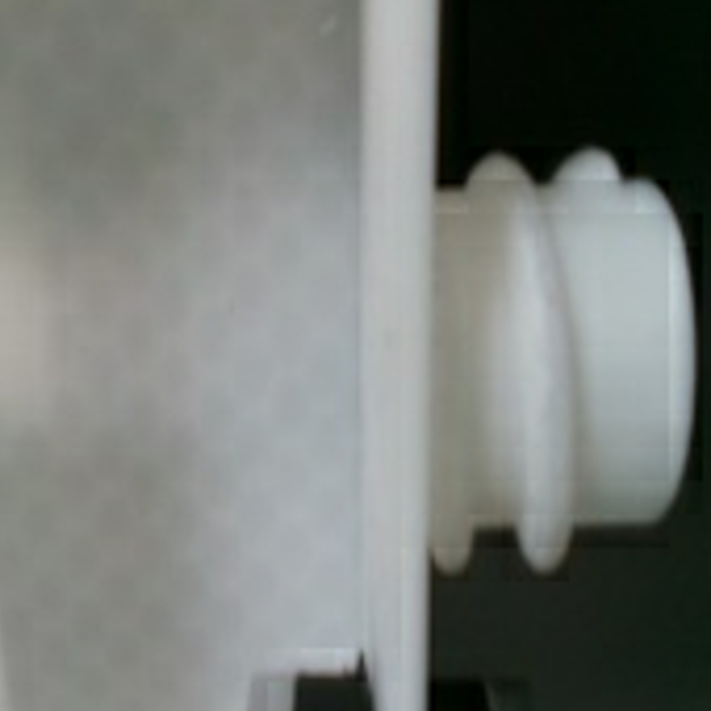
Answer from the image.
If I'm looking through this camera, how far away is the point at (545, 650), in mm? about 115 mm
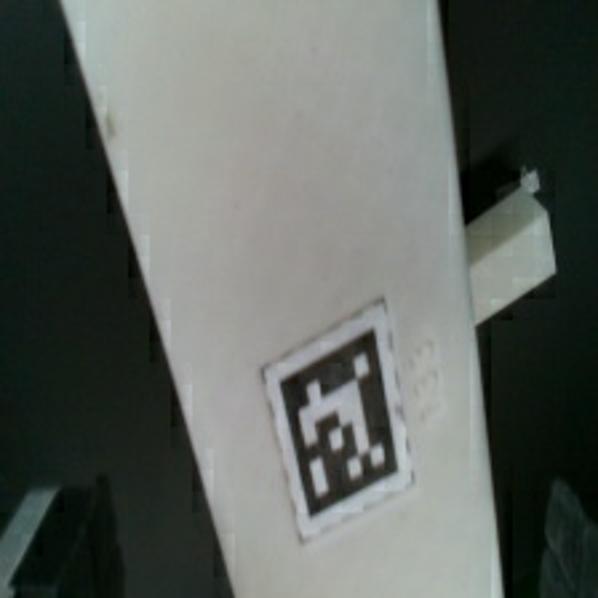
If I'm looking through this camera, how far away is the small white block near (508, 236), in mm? about 225 mm
